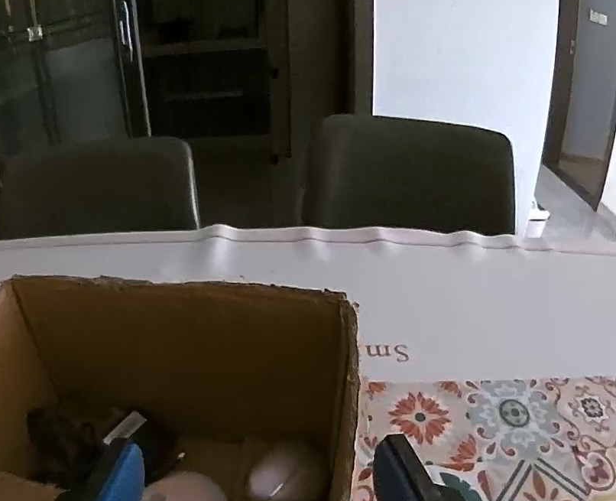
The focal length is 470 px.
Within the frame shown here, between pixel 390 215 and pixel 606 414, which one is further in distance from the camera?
pixel 390 215

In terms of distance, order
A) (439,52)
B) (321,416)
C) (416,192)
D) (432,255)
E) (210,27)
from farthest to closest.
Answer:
(210,27) > (439,52) > (416,192) > (432,255) > (321,416)

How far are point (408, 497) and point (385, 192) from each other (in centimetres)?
75.1

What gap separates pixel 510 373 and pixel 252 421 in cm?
25.6

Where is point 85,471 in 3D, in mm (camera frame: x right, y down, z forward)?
(-152, 149, 271)

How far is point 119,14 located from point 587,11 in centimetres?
331.4

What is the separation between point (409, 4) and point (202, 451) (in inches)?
51.34

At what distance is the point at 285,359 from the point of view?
288 millimetres

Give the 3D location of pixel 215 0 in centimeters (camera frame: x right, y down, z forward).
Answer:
(-53.7, -162.1, 267.7)

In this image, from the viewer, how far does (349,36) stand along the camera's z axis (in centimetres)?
133.7

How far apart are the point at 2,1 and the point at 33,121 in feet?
1.59

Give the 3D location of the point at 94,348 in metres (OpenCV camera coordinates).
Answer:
(-0.148, 0.065, 0.298)

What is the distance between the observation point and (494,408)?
37.8cm

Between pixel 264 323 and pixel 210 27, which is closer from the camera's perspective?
pixel 264 323

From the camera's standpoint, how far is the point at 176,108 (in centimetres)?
302.5

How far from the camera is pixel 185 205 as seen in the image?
0.68 meters

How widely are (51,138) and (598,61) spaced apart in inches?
140.17

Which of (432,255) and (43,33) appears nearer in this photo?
(432,255)

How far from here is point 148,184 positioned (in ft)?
2.24

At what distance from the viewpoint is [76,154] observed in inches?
27.02

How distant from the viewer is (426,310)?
50.2 centimetres

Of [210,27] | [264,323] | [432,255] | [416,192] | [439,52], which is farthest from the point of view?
[210,27]

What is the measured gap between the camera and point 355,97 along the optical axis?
135.9 cm
